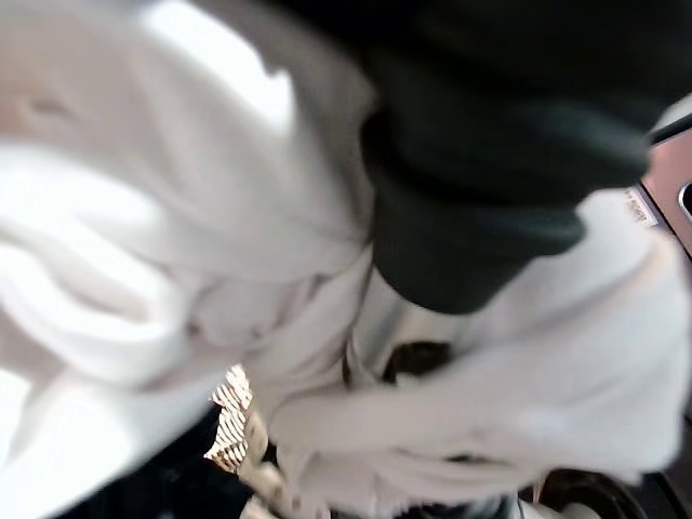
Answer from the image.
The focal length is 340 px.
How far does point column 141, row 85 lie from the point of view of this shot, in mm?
approximately 61 mm

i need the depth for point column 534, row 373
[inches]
approximately 3.0 in

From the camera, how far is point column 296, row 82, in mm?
approximately 64 mm

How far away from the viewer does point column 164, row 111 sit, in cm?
approximately 6.3 cm

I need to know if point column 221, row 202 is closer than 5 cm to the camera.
no

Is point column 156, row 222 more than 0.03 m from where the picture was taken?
yes

